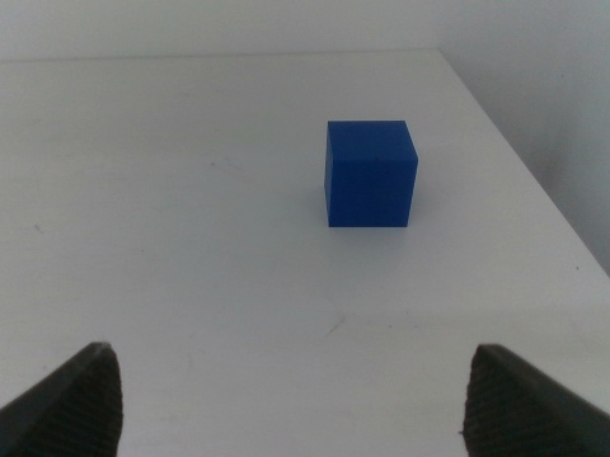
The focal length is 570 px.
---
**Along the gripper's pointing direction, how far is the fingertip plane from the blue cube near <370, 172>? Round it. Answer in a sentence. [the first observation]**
The forward offset of the blue cube near <370, 172> from the gripper's fingertips along the tool axis is 9 inches.

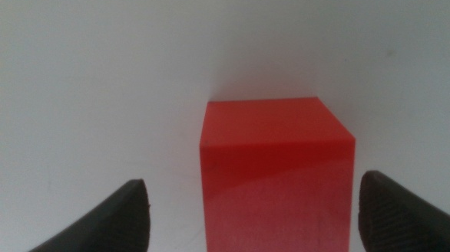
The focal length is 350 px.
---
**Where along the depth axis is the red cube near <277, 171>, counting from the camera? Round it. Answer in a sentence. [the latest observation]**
From where the picture was taken, the red cube near <277, 171> is about 5 inches away.

